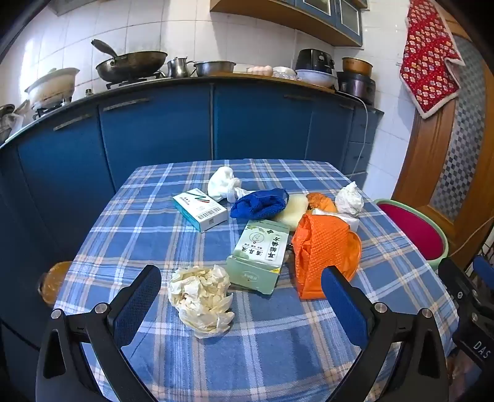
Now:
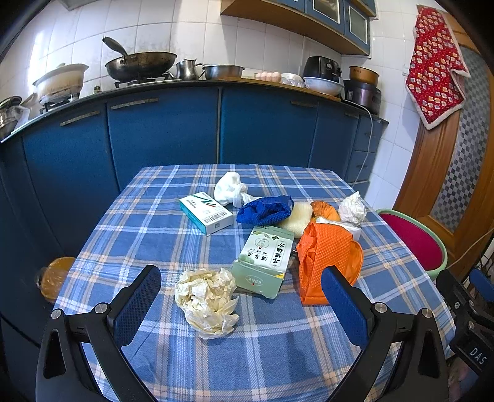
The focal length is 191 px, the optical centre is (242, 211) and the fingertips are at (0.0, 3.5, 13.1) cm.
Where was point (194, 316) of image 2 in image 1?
[187, 315]
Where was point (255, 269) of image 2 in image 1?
[250, 265]
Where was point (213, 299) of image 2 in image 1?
[207, 296]
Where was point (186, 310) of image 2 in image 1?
[179, 308]
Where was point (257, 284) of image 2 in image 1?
[252, 280]
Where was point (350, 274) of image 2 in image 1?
[349, 266]
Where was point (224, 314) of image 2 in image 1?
[219, 312]
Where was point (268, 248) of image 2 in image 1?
[263, 242]
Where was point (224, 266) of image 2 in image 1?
[218, 262]
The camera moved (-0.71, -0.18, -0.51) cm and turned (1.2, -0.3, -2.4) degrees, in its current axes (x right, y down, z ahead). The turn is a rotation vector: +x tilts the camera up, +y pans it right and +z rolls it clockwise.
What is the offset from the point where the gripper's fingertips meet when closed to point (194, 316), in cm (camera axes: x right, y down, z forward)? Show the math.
Same point in image 1: (187, 315)
Lens distortion: too large to triangulate
Estimated depth ~ 13.7 cm
Right of the camera ~ -4.0 cm
Down from the camera ~ 8.6 cm
From the fingertips = (right, down, depth) - fingertips = (-4.0, 8.6, 13.7) - (0.0, 3.5, 13.1) = (-4.0, 5.1, 0.6) cm
Between the fingers? no
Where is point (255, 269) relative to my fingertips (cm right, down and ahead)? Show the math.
Same point in image 1: (250, 265)
Lens distortion: small
Without the rotation = (250, 265) rotated by (-1.2, 0.3, 2.4) degrees = (249, 270)
Disparity in x = 249 - 255 = -6 px, too small to triangulate
Estimated depth ~ 19.3 cm
Right of the camera = (x - centre x) * depth / focal length = (255 - 242) * 19.3 / 191 = 1.3 cm
Down from the camera = (y - centre y) * depth / focal length = (269 - 211) * 19.3 / 191 = 5.9 cm
From the fingertips = (right, down, depth) - fingertips = (1.3, 5.9, 19.3) - (0.0, 3.5, 13.1) = (1.3, 2.4, 6.2) cm
Between the fingers? no
